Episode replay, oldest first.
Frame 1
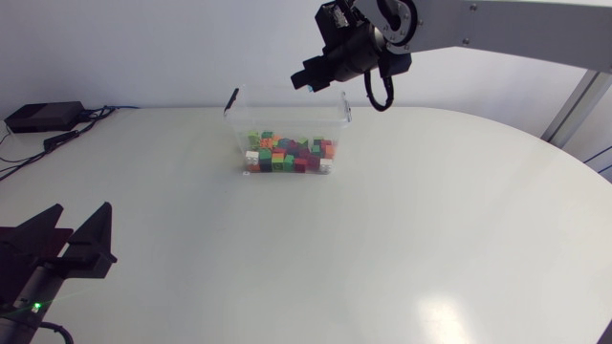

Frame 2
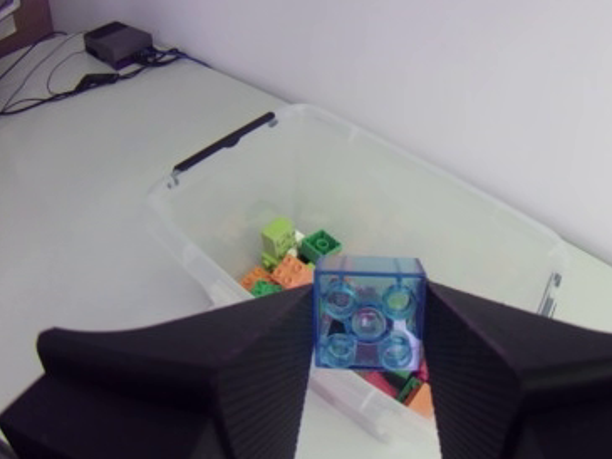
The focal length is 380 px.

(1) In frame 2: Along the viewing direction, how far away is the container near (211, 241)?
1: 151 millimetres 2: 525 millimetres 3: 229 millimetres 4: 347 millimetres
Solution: 4
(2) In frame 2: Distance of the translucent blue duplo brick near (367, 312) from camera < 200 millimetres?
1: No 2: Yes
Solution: 2
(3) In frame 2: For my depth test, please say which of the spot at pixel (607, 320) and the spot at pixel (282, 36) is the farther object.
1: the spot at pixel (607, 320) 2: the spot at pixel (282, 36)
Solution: 2
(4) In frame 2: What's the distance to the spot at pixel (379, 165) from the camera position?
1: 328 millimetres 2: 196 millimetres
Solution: 1
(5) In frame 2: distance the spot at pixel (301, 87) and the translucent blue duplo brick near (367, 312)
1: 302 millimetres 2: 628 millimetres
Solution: 2
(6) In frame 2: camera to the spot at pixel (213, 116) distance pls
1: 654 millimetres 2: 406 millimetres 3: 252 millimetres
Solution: 1
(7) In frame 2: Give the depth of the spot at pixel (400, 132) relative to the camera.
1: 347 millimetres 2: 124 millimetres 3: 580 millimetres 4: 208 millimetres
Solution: 3
